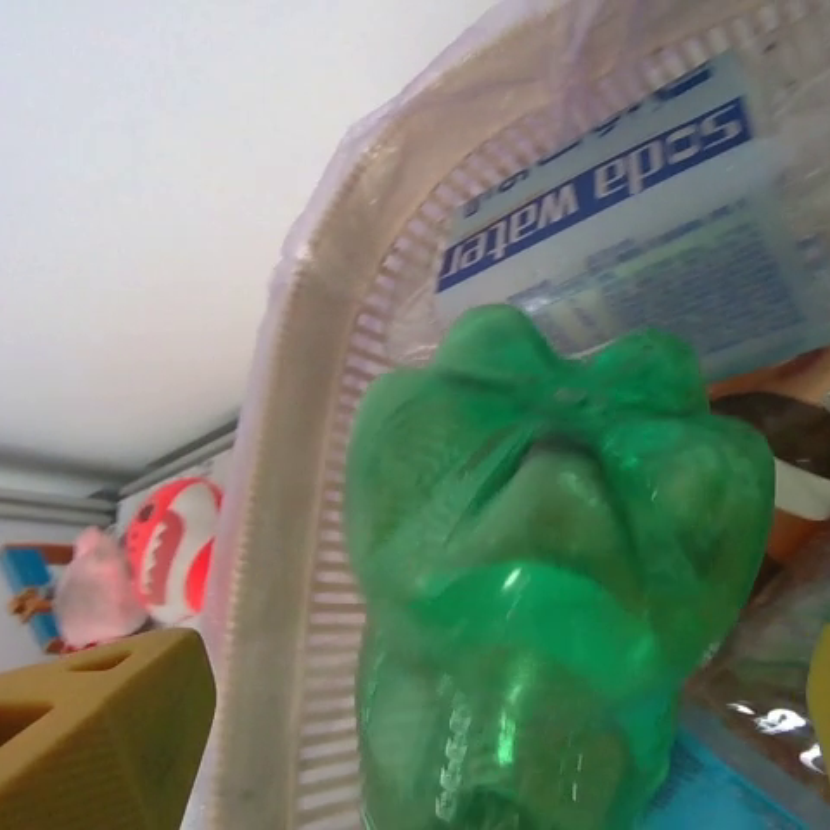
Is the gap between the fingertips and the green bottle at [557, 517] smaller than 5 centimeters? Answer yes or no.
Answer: yes
